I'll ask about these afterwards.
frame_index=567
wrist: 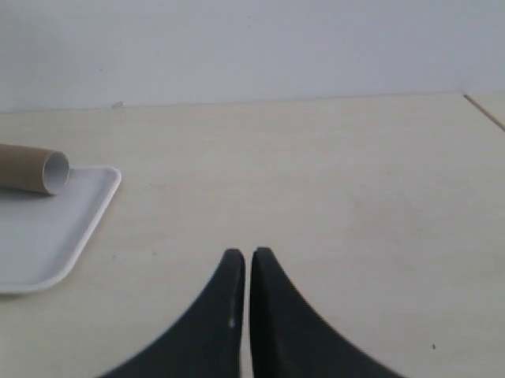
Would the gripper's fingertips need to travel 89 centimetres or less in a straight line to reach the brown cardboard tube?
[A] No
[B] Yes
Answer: B
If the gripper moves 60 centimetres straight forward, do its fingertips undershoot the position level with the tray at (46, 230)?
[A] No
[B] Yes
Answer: A
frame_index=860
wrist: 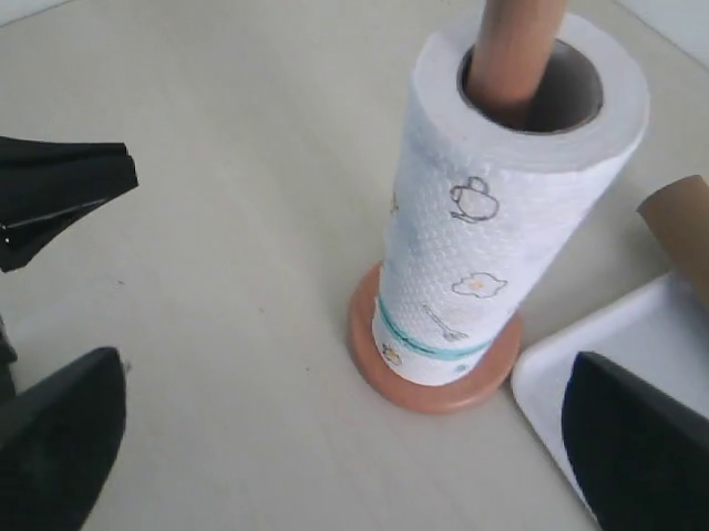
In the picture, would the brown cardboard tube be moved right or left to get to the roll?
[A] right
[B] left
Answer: B
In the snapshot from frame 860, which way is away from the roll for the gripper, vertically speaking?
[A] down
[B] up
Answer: A
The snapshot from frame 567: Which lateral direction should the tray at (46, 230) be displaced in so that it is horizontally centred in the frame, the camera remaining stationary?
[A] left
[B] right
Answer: B
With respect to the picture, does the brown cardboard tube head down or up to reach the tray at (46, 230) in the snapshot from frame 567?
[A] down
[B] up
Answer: A
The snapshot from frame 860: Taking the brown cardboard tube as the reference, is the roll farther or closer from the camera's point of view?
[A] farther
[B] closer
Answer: B
